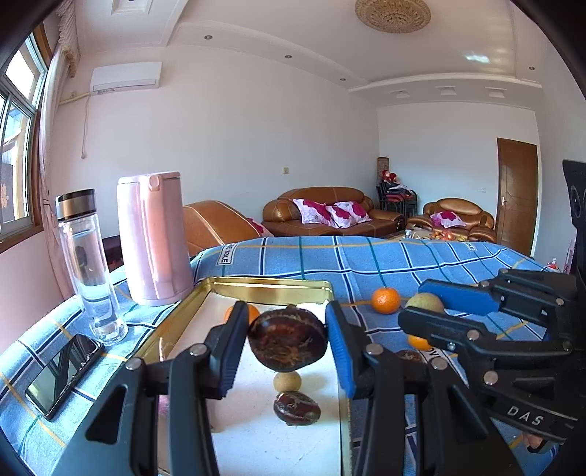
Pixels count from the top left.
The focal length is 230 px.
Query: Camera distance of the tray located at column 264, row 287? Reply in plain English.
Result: Roughly 0.34m from the viewpoint.
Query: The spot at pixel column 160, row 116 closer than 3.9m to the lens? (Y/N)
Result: Y
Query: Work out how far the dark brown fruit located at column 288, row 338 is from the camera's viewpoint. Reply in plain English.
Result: It's about 0.10m away.
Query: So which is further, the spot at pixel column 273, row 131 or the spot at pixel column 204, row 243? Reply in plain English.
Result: That would be the spot at pixel column 273, row 131.
